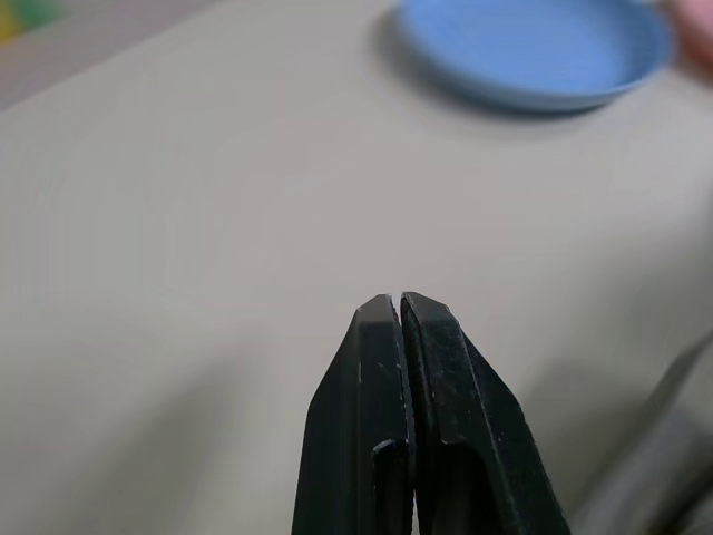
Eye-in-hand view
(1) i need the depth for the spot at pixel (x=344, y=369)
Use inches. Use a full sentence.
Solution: The spot at pixel (x=344, y=369) appears at a camera distance of 2.8 inches.
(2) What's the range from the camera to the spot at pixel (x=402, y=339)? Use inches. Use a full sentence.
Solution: The camera sees the spot at pixel (x=402, y=339) at a depth of 3.0 inches.
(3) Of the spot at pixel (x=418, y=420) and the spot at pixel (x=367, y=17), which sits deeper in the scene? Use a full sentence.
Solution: Checking the spot at pixel (x=418, y=420) against the spot at pixel (x=367, y=17), the farther from the camera turns out to be the spot at pixel (x=367, y=17).
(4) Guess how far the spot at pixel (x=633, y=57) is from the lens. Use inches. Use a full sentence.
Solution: The spot at pixel (x=633, y=57) lies at roughly 12.3 inches from the camera.
